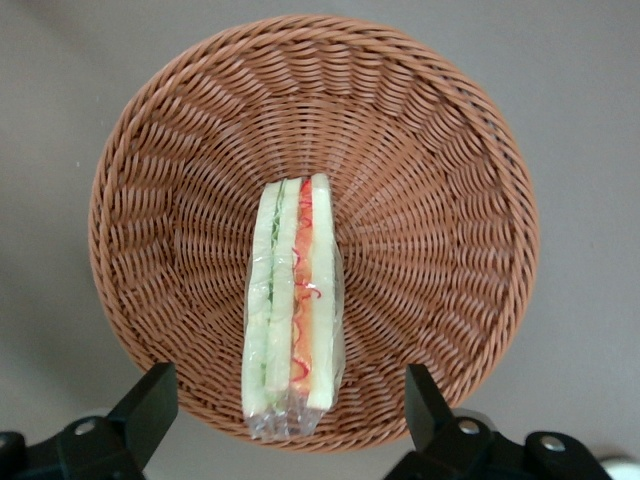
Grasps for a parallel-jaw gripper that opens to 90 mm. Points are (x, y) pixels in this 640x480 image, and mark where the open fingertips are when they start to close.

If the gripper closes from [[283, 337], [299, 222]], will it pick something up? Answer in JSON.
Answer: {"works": false, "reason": "finger_hits_object"}

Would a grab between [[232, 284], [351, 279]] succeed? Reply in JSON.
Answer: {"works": true}

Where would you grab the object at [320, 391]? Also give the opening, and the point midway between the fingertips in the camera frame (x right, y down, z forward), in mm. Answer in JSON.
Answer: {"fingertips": [[224, 341], [360, 320]], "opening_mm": 79, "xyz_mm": [-18, 48, 219]}

